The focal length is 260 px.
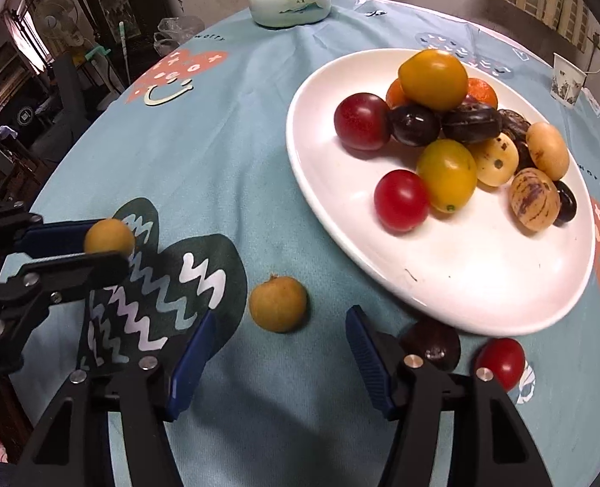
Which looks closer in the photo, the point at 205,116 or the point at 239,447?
the point at 239,447

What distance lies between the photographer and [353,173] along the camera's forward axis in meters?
0.159

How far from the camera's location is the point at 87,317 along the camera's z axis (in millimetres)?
137

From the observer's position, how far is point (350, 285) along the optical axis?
0.441 feet

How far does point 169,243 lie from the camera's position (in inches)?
6.09

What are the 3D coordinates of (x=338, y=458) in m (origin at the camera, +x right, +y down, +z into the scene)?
(0.022, 0.107, 0.096)

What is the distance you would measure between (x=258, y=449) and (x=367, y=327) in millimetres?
85

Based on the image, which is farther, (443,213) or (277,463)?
(443,213)

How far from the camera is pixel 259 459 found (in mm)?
98

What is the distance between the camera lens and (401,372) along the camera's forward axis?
74 mm

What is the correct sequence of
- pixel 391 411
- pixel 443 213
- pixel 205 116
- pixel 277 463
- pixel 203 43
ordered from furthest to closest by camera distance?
pixel 203 43, pixel 205 116, pixel 443 213, pixel 277 463, pixel 391 411

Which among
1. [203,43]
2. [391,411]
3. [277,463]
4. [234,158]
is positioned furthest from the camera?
[203,43]

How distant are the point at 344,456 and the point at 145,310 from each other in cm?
14.2

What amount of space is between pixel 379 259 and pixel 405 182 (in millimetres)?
41

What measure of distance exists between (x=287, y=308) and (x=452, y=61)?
15.8 centimetres

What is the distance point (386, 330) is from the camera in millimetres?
122

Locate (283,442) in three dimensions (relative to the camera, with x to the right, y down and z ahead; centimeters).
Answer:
(-0.6, 9.9, 10.2)

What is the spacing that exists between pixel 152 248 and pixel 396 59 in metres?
0.264

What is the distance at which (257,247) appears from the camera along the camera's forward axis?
0.486 ft

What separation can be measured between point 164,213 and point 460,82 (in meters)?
0.205

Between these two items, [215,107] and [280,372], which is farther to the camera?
[215,107]

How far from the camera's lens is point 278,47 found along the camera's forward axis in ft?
0.856

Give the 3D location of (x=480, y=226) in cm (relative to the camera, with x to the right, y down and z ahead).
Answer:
(11.5, -1.1, 13.6)
